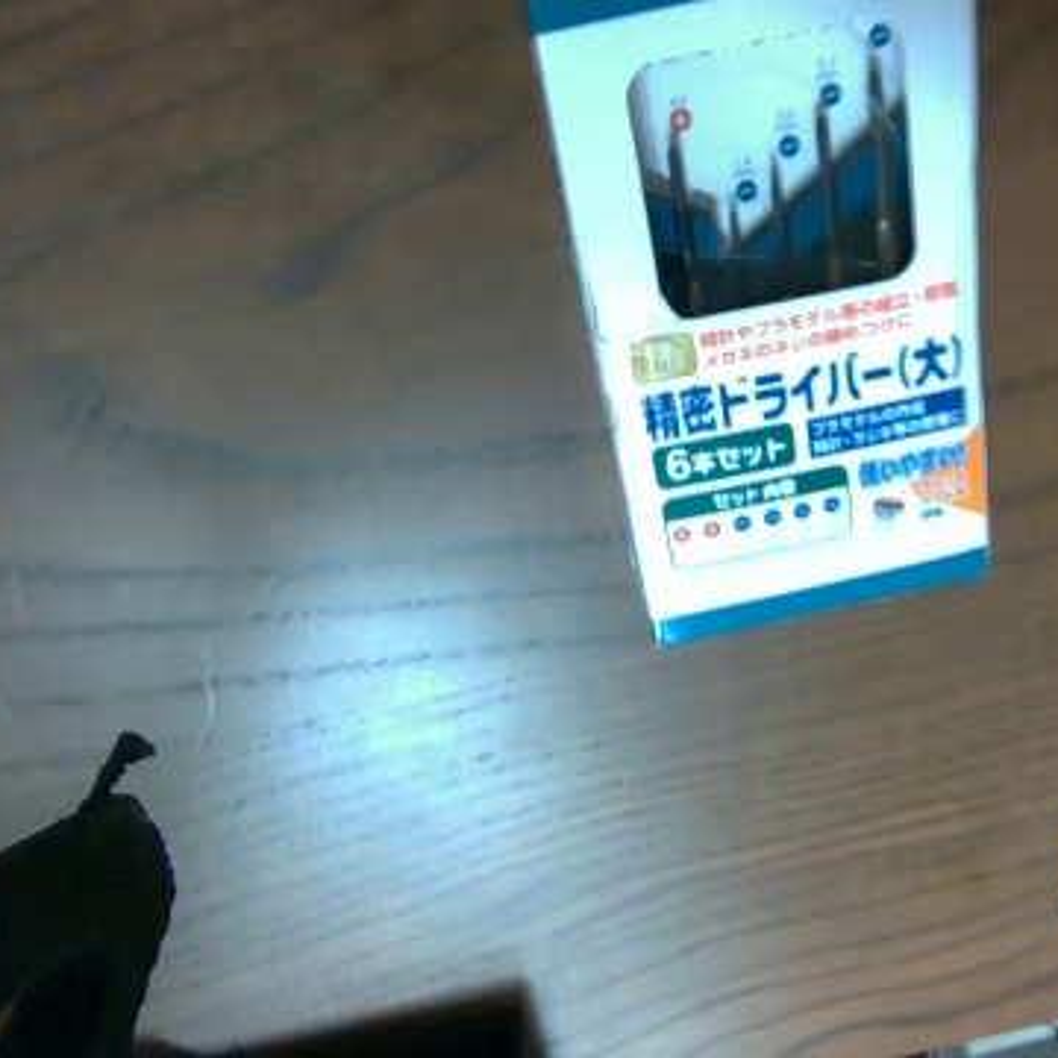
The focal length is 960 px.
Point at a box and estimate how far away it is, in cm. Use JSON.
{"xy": [762, 119], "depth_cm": 18.0}
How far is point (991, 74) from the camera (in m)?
0.188
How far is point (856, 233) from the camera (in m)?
0.181
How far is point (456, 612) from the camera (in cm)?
22.3
